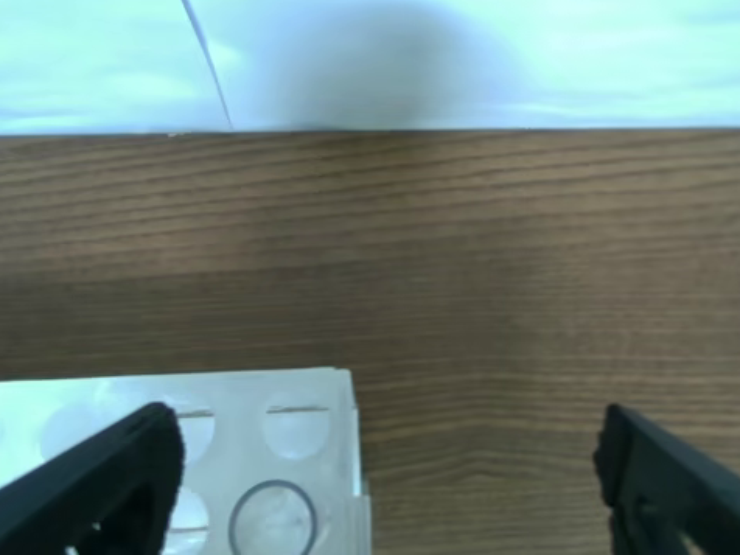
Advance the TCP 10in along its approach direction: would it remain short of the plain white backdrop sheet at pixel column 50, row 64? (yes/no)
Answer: No.
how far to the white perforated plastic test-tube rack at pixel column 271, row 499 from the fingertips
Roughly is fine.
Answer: Roughly 2in.
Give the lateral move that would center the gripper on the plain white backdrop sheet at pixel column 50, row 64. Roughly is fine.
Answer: Left by 7in.
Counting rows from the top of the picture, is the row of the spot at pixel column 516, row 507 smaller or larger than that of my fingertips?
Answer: Larger.
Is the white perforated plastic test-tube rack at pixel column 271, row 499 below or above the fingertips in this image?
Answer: Below.
